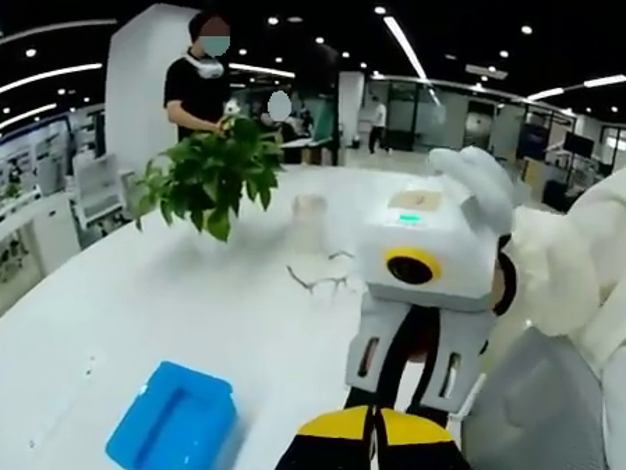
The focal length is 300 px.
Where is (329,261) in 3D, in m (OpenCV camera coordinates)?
(0.039, 0.062, 0.688)

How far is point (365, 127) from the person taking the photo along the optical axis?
5476mm

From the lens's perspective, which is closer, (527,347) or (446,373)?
(446,373)

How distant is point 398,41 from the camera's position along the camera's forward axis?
3863 millimetres

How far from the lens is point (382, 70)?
16.529 ft

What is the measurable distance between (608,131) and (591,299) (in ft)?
21.558

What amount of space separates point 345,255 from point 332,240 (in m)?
0.090

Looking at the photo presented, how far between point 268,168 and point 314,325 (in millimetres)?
372

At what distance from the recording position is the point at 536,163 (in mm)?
3760

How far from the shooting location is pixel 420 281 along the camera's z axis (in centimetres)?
13.6

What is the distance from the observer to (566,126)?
3864mm

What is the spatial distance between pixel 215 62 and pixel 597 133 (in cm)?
656.5

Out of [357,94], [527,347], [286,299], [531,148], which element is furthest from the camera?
[357,94]

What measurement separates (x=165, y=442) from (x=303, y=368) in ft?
0.771

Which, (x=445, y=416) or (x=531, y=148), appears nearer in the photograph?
(x=445, y=416)

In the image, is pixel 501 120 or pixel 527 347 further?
pixel 501 120

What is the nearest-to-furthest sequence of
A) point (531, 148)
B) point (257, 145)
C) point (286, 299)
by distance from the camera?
1. point (286, 299)
2. point (257, 145)
3. point (531, 148)

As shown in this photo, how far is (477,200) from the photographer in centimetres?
12.1

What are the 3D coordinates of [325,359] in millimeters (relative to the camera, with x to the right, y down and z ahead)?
(14, 186, 417)

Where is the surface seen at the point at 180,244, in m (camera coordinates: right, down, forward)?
(-0.393, 0.020, 0.806)

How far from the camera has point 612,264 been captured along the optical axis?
0.539ft

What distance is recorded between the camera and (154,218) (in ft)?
3.371

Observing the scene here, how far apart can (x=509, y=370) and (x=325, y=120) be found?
1.715 metres
